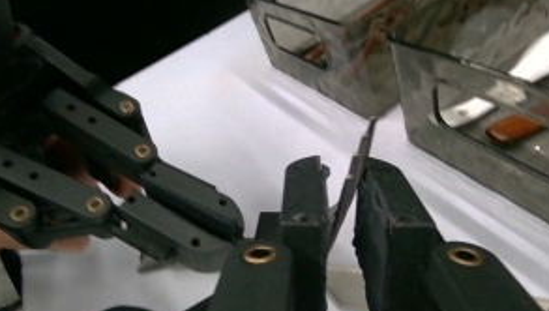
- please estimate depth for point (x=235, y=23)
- 50.7 centimetres
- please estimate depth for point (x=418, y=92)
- 21.8 centimetres
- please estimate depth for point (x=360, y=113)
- 29.1 centimetres
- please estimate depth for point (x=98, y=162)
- 18.5 centimetres
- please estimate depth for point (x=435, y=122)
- 22.0 centimetres
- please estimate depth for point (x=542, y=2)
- 27.3 centimetres
